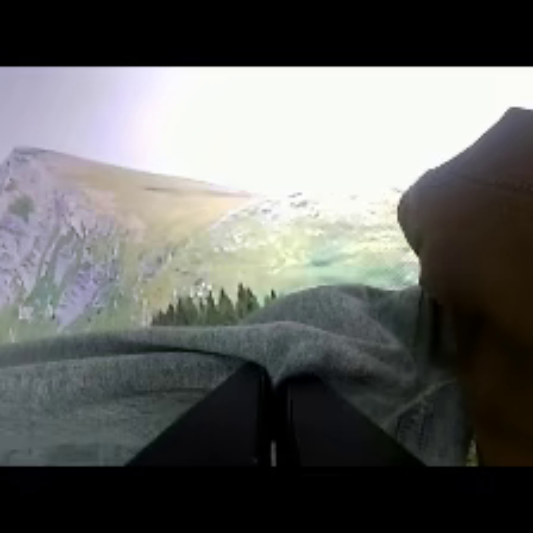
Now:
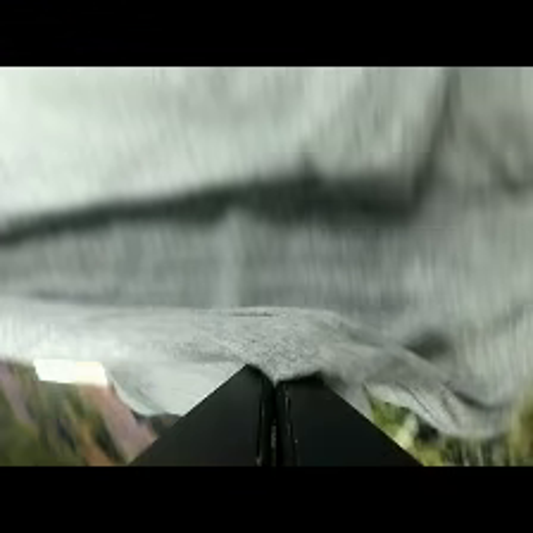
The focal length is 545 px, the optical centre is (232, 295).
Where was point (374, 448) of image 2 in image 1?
on the gripper
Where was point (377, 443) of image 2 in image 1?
on the gripper
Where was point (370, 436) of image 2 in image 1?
on the gripper
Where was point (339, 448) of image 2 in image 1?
on the gripper
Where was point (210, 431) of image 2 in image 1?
on the gripper
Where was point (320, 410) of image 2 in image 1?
on the gripper
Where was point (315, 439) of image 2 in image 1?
on the gripper
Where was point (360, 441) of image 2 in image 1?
on the gripper
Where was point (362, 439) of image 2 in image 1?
on the gripper
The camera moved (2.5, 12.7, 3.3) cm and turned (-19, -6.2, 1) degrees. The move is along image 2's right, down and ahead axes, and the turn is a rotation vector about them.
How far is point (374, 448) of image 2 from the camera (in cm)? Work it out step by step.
Same point in image 1: it moves with the camera, so can't triangulate
Estimated depth ≈ 10.8 cm
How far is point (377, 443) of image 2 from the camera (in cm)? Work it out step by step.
Same point in image 1: it moves with the camera, so can't triangulate
Estimated depth ≈ 11.1 cm
